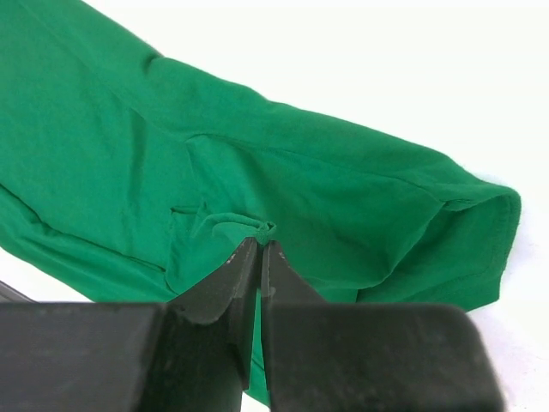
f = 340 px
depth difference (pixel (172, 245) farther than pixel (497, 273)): 10.4 centimeters
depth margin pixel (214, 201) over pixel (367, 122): 5.6 centimeters
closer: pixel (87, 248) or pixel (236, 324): pixel (236, 324)
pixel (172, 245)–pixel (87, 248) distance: 12.3 centimeters
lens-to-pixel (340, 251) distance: 24.1 centimeters
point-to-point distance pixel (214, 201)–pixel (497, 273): 20.5 centimeters
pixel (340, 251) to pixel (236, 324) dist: 17.3 centimeters
